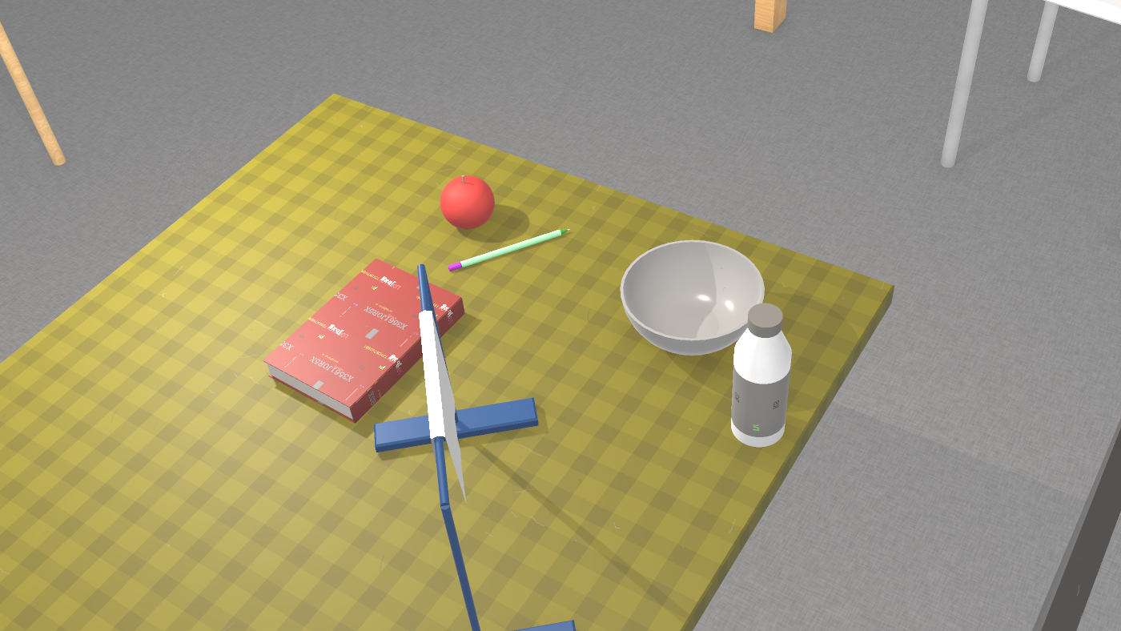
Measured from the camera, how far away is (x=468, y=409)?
3.789 feet

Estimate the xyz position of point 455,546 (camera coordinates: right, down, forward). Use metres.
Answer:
(-0.077, 0.169, 0.854)

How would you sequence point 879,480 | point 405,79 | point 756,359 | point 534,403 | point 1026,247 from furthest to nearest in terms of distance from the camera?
point 405,79 > point 1026,247 > point 879,480 > point 534,403 > point 756,359

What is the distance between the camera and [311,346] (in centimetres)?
121.5

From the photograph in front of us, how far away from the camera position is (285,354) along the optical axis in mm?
1210

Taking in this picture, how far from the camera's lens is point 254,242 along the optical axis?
4.515 ft

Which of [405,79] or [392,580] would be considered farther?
[405,79]

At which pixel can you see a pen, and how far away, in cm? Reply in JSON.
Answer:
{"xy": [506, 250], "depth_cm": 132.4}

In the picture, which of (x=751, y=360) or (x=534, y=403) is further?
(x=534, y=403)

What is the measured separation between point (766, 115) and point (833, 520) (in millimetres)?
1077

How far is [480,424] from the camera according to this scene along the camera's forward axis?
1.140 m

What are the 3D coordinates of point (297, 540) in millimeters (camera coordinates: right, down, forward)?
(-242, 207, 1076)

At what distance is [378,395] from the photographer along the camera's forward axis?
1.184 meters

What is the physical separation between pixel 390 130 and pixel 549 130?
114.8 centimetres

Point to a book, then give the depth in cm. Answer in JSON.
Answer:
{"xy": [360, 340], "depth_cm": 121.5}

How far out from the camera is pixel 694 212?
2396 mm

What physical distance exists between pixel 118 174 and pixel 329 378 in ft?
5.536

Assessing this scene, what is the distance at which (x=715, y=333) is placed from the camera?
1.212 m

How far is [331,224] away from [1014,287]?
1372 millimetres
